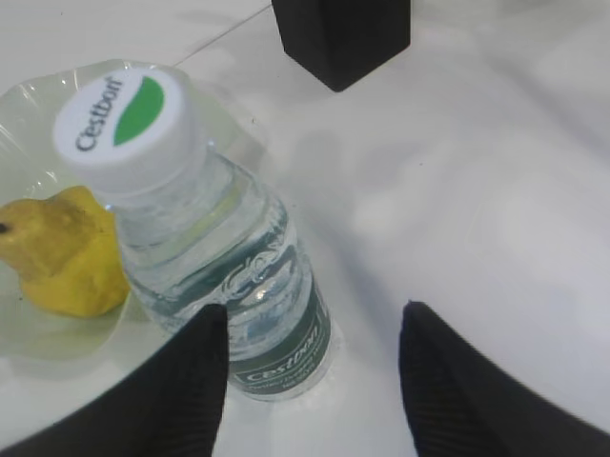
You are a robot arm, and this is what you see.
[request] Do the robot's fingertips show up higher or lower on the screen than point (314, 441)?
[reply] In the picture, the robot's fingertips appear higher than point (314, 441).
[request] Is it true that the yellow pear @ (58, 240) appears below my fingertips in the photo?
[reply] No.
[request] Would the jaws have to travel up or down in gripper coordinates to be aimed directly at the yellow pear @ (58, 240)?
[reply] It's down in the gripper's frame.
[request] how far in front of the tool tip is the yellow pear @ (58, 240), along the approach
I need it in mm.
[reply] 111 mm in the pointing direction.
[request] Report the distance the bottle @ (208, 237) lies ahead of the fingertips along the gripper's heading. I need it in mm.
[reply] I'd say 18 mm.
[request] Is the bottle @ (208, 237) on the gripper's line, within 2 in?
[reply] yes
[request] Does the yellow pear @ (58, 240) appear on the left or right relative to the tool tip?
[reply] Left, I think.
